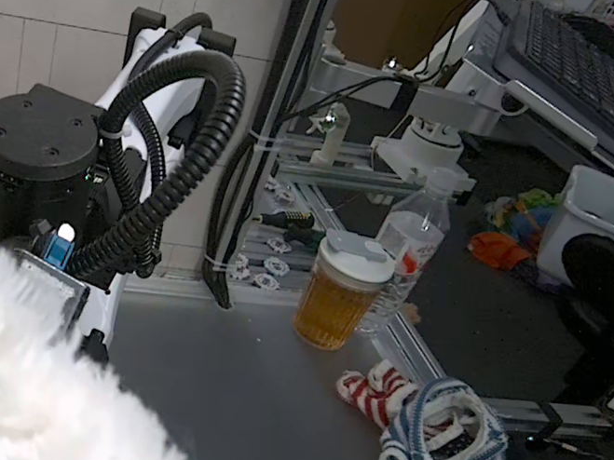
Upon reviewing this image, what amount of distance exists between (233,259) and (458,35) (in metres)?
0.354

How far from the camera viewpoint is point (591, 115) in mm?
657

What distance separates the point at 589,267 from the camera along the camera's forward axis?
1382mm

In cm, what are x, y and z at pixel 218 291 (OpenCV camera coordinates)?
(-12.5, 8.3, 89.2)

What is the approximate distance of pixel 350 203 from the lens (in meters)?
1.304

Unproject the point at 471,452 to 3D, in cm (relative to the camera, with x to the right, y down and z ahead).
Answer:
(16.1, 22.4, 74.5)

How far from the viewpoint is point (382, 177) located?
1.390m

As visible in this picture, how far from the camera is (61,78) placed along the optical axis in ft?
2.356

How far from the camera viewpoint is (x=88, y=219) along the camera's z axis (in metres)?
0.312

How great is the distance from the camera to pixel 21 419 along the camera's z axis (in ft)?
0.244

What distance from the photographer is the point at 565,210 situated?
150.5cm

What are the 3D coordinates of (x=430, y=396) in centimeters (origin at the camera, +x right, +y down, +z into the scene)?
(12.6, 17.8, 77.6)

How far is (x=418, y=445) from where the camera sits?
0.733m
